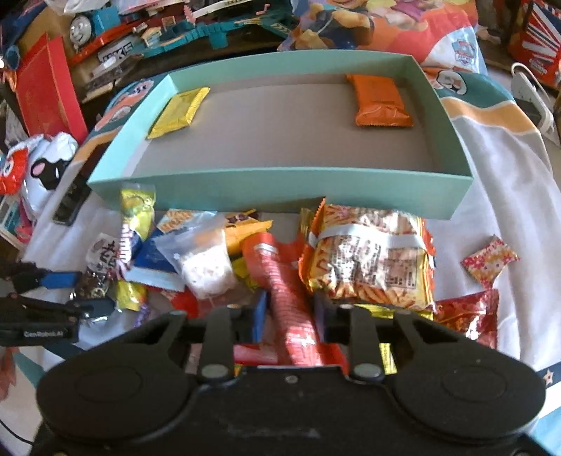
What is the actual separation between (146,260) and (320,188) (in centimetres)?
15.2

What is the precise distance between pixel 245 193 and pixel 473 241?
207 millimetres

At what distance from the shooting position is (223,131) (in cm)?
30.8

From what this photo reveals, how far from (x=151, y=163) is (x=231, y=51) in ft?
1.15

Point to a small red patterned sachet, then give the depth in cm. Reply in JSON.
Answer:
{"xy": [489, 260], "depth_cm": 17.2}

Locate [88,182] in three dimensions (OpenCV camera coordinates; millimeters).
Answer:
(-228, -56, 227)

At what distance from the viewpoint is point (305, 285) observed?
14.8 centimetres

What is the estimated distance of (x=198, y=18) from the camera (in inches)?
18.29

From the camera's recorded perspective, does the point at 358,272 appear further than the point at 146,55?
No

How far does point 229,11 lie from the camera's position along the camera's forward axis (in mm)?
496

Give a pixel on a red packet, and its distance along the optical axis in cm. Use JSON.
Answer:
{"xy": [288, 281], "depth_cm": 14.4}

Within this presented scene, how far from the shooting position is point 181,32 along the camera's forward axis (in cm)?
47.1

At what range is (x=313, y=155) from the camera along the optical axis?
264 millimetres

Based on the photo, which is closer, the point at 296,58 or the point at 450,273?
the point at 450,273

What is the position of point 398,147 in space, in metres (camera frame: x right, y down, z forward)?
(0.117, -0.092, 0.255)

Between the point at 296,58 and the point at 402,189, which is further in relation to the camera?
the point at 296,58

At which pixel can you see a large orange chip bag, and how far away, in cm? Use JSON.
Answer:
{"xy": [368, 258], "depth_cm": 15.9}

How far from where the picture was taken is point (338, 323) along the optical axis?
9.1 cm

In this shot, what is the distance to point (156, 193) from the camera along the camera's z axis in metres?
0.23

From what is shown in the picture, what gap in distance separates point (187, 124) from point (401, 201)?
282 millimetres
